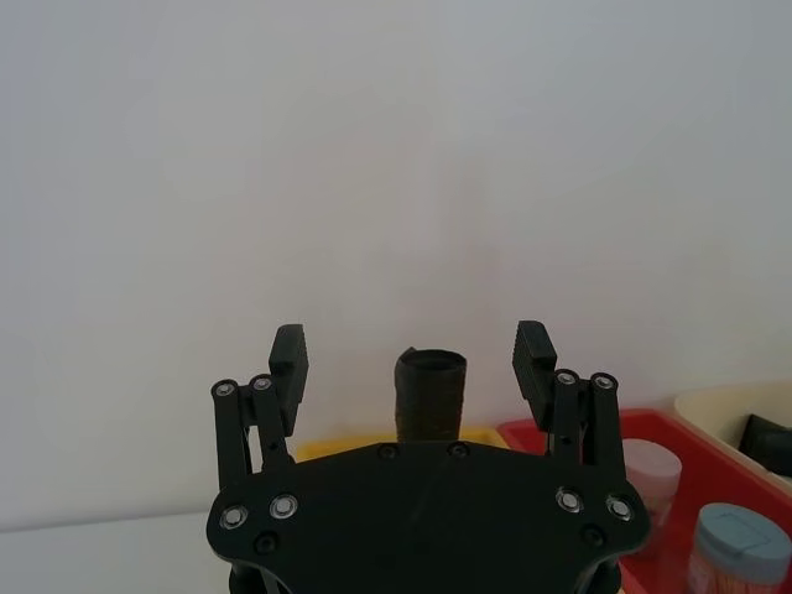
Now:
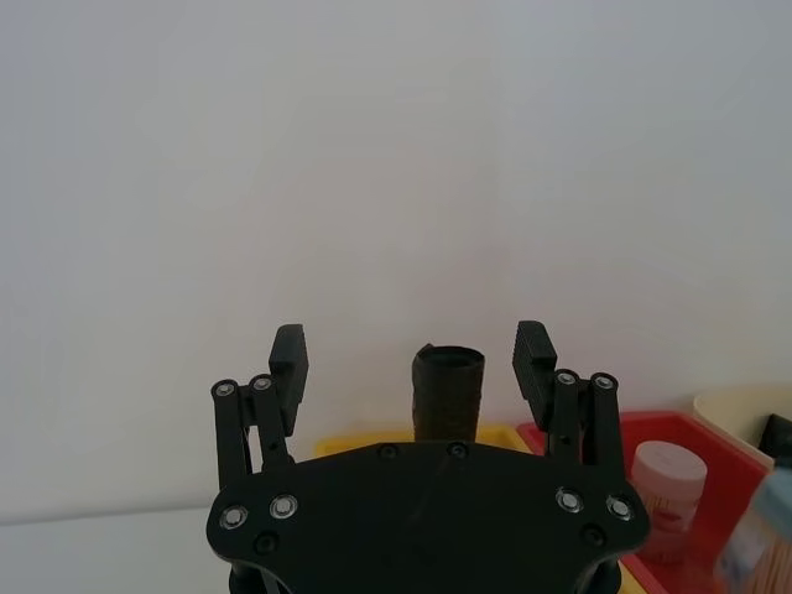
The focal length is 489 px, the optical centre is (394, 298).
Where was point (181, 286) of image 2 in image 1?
[164, 291]
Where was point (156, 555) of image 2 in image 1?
[140, 559]
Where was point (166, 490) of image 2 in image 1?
[151, 495]
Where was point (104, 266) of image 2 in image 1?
[87, 272]
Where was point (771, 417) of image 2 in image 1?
[750, 418]
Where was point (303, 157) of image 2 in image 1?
[285, 163]
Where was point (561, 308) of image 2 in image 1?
[541, 311]
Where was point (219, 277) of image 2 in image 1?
[202, 282]
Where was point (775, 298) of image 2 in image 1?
[750, 299]
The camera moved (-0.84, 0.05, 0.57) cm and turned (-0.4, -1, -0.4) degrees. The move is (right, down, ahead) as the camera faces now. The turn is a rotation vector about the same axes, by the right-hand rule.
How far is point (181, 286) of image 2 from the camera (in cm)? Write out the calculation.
In image 1: (164, 291)
Lens distortion: small
Corrected for the turn = (164, 291) rotated by (0.4, 1, 0.4) degrees = (174, 286)
Parallax in x = 174 - 181 = -7 px, too small to triangulate
Estimated depth ≈ 41.0 cm
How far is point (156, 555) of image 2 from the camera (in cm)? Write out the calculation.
In image 1: (140, 559)
Lens distortion: small
Corrected for the turn = (140, 559) rotated by (0.4, 1, 0.4) degrees = (150, 551)
Parallax in x = 150 - 156 = -6 px, too small to triangulate
Estimated depth ≈ 40.0 cm
